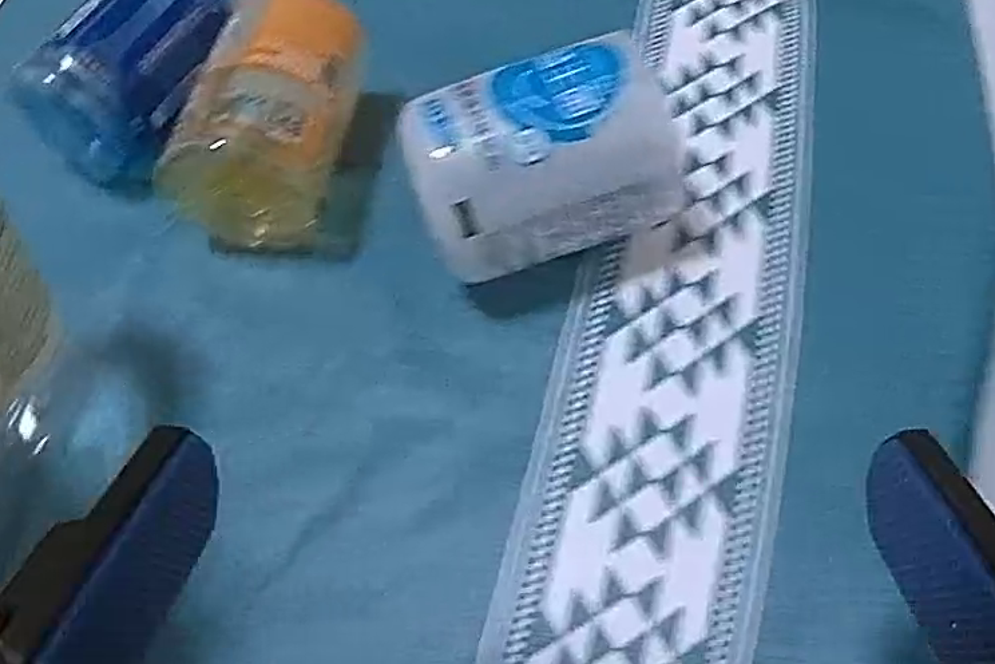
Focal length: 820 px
How wide does the blue label near (558, 93) measure?
A. 2.4 in B. 1.4 in
Answer:
B.
Depth to the blue label near (558, 93), please.
A. 9.1 in B. 17.9 in
Answer:
A.
